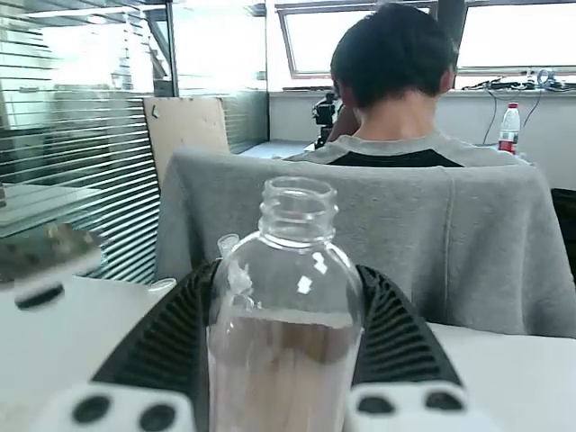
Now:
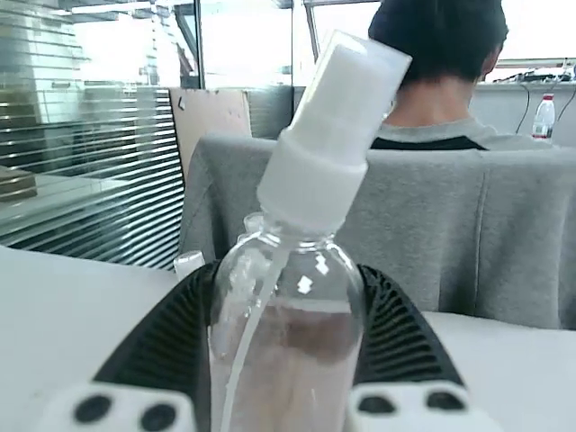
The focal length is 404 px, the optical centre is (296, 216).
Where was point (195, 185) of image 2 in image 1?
[170, 200]
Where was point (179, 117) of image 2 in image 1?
[153, 125]
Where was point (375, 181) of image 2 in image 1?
[348, 197]
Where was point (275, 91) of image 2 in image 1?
[250, 97]
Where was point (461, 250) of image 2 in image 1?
[431, 261]
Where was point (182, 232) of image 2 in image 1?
[158, 244]
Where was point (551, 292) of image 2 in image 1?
[515, 300]
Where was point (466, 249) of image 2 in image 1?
[436, 260]
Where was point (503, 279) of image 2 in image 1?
[471, 288]
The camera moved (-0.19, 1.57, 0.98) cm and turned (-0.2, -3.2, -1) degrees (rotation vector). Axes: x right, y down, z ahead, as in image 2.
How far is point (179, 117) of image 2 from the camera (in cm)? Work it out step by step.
In image 1: (153, 125)
Lens distortion: small
With the camera's turn undone = (153, 125) rotated by (0.2, 3.2, 1) degrees = (179, 123)
Shift in y = 123 - 117 = 6 px, too small to triangulate
Depth by eye ≈ 111.7 cm
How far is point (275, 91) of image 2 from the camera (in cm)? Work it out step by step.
In image 1: (250, 97)
Lens distortion: small
With the camera's turn undone = (250, 97) rotated by (0.2, 3.2, 1) degrees = (275, 95)
Shift in y = 95 - 91 = 4 px, too small to triangulate
Depth by eye ≈ 183.5 cm
